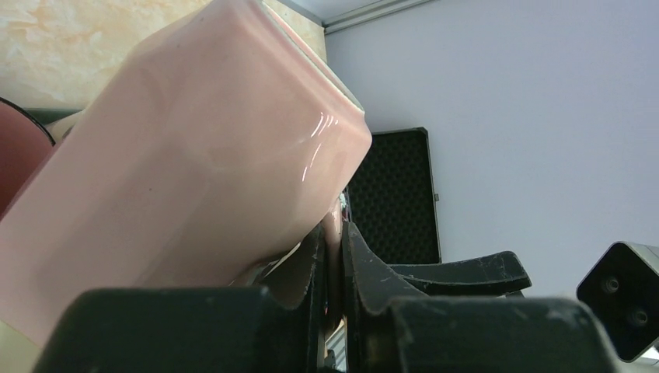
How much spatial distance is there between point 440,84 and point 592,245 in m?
0.455

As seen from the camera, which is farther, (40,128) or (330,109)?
(40,128)

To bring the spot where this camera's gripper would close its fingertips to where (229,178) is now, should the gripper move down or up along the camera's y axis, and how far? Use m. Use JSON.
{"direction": "up", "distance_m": 0.021}

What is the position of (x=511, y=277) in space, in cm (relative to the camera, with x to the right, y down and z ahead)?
(9.4, 4.9, 17.8)

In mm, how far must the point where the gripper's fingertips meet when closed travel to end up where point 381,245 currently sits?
636

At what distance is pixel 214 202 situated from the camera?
0.083 metres

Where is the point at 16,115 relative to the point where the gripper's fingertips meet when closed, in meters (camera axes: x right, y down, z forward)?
(-0.190, -0.062, 0.049)

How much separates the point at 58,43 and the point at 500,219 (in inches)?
30.83

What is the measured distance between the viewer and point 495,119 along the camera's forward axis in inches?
28.16

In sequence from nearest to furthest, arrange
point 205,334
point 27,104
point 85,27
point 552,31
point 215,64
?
point 205,334, point 215,64, point 27,104, point 85,27, point 552,31

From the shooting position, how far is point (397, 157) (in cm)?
75.8

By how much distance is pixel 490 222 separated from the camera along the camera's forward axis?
0.744m

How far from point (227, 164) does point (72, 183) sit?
0.151ft

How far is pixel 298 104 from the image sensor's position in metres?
0.083

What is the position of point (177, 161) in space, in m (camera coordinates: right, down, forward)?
(-0.038, -0.006, 0.081)

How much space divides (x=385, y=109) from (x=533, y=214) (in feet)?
1.326

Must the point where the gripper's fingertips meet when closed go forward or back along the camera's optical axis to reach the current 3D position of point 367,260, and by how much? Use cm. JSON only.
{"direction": "back", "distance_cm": 4.9}

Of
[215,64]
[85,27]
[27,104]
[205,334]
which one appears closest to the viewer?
[205,334]

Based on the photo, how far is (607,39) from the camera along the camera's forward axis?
614mm

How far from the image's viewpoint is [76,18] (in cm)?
33.9

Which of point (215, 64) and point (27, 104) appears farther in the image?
point (27, 104)

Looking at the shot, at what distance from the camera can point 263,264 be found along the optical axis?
0.325 feet

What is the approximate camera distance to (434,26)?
0.749 meters

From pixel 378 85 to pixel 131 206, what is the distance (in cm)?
79.9

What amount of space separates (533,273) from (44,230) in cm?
82.4

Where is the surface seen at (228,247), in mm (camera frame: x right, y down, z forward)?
(-29, 16, 91)

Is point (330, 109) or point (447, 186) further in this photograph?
point (447, 186)
